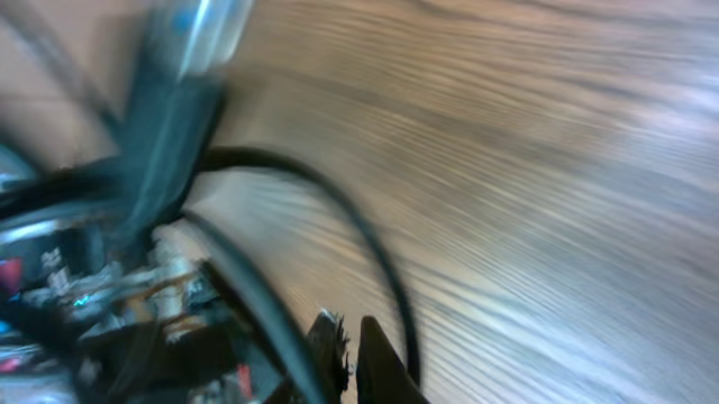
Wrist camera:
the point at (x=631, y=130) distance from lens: 17 centimeters
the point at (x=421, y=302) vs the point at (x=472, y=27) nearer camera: the point at (x=472, y=27)
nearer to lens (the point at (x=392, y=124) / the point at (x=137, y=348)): the point at (x=392, y=124)
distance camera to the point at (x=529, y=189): 21 centimeters
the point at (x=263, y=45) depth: 39 centimeters
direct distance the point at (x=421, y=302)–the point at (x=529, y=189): 12 centimeters
